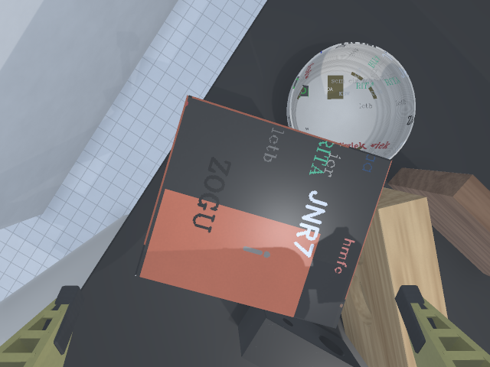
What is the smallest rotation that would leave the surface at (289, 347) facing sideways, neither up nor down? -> 90 deg.
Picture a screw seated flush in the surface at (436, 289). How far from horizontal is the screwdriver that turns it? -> 90 deg.
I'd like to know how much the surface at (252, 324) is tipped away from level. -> 90 deg.
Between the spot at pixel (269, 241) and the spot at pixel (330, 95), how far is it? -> 0.258 m.
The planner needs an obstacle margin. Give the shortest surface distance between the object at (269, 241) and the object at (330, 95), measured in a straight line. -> 0.006 m.
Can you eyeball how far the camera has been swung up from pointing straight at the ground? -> 7 deg.
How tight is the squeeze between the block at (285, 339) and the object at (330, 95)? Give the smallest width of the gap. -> 0.147 m.
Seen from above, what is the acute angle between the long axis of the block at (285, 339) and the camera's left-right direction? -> 32 deg.
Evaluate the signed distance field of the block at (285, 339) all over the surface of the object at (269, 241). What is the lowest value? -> 0.076 m.
